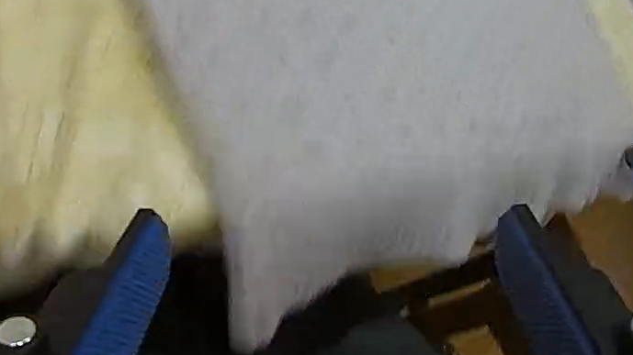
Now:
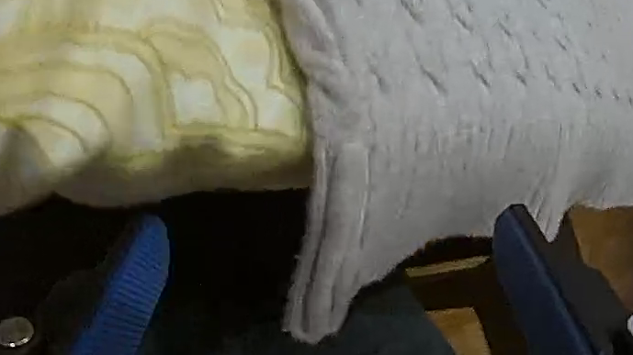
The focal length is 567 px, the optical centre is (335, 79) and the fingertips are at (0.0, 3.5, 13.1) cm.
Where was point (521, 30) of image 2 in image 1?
[419, 90]
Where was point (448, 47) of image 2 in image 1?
[339, 124]
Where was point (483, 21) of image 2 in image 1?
[377, 94]
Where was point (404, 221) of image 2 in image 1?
[302, 258]
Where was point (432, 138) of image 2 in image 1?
[319, 201]
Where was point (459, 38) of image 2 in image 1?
[351, 114]
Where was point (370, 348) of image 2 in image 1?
out of view
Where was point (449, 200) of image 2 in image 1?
[344, 242]
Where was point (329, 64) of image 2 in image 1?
[225, 165]
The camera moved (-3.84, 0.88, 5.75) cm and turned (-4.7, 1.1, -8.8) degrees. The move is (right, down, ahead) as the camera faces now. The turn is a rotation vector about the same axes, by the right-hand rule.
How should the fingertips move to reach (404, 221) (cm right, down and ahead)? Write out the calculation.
Match in image 1: (302, 258)
Lens distortion: small
Corrected for the turn = (302, 258) rotated by (4.7, -1.1, 8.8) degrees = (269, 201)
Parallax in x = 269 − 404 = -135 px
Pixels from centre = 269 − 335 = -66 px
Depth = (focal length × move right − pixels from centre × move ahead) ÷ parallax = (567 × (-3.84) − (-66) × 5.75) ÷ (-135) = (-2177.28 − (-379.5)) ÷ (-135) = -1797.78 ÷ (-135) = 13.3 cm
Right of the camera = (x − centre x) × depth ÷ focal length = (404 − 335) × 13.3 ÷ 567 = 1.6 cm
Down from the camera = (y − centre y) × depth ÷ focal length = (221 − 79) × 13.3 ÷ 567 = 3.3 cm
Offset = (right, down, depth) − fingertips = (1.6, 3.3, 13.3) − (0.0, 3.5, 13.1) = (1.6, -0.2, 0.2) cm
If I closed now, would that point be between the fingertips? yes
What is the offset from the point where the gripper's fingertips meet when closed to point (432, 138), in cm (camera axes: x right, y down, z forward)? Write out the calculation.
Match in image 1: (319, 201)
Lens distortion: small
Corrected for the turn = (319, 201) rotated by (4.7, -1.1, 8.8) degrees = (294, 149)
Parallax in x = 294 − 432 = -138 px
Pixels from centre = 294 − 335 = -41 px
Depth = (focal length × move right − pixels from centre × move ahead) ÷ parallax = (567 × (-3.84) − (-41) × 5.75) ÷ (-138) = (-2177.28 − (-235.75)) ÷ (-138) = -1941.53 ÷ (-138) = 14.1 cm
Right of the camera = (x − centre x) × depth ÷ focal length = (432 − 335) × 14.1 ÷ 567 = 2.4 cm
Down from the camera = (y − centre y) × depth ÷ focal length = (138 − 79) × 14.1 ÷ 567 = 1.5 cm
Offset = (right, down, depth) − fingertips = (2.4, 1.5, 14.1) − (0.0, 3.5, 13.1) = (2.4, -2.0, 1.0) cm
If I closed now, would that point be between the fingertips? no
